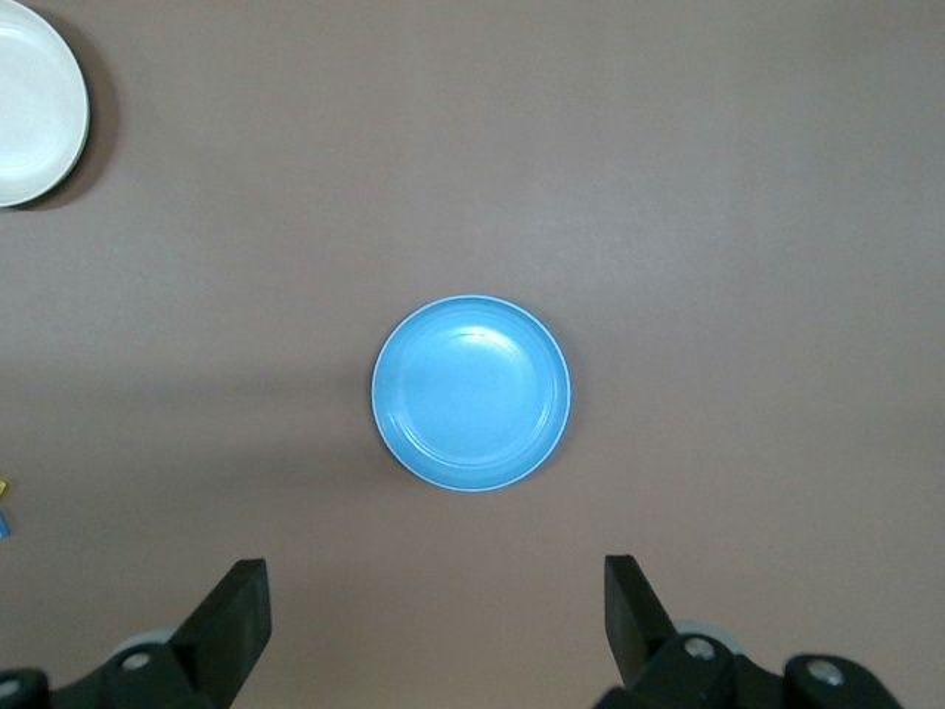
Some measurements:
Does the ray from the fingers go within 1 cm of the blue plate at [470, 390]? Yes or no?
No

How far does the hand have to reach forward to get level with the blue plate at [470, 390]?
16.6 in from the fingertips.

